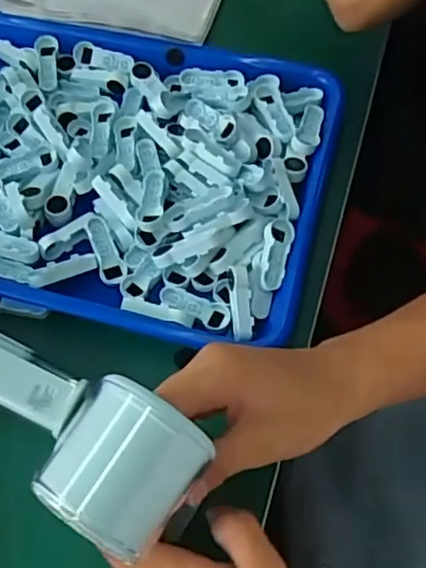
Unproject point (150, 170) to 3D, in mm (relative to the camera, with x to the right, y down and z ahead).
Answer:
(-46, -81, 448)

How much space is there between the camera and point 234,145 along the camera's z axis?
0.46 metres

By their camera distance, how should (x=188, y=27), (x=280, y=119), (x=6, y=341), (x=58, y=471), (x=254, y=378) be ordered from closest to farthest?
(x=58, y=471) → (x=254, y=378) → (x=6, y=341) → (x=280, y=119) → (x=188, y=27)

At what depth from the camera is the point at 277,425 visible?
0.984 ft

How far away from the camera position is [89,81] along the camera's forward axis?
0.50m

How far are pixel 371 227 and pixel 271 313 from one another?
0.45 meters

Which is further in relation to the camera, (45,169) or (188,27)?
(188,27)

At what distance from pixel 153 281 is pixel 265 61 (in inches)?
7.85

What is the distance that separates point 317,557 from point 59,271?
259 mm

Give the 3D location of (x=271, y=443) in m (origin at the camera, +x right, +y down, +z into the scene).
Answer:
(0.028, 0.079, 0.304)

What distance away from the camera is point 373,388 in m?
0.33

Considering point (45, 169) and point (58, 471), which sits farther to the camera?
point (45, 169)

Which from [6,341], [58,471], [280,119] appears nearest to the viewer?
[58,471]

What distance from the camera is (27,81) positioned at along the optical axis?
487 mm

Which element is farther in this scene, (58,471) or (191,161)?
(191,161)

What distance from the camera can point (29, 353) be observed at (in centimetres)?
38.1

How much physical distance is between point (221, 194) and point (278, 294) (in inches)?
3.09

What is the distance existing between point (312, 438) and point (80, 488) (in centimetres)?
13.3

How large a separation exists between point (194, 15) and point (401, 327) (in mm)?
359

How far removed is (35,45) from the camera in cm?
50.6

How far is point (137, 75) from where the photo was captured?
1.629 feet

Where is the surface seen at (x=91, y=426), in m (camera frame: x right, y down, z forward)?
(-0.049, 0.057, 0.243)

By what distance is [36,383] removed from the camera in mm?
369
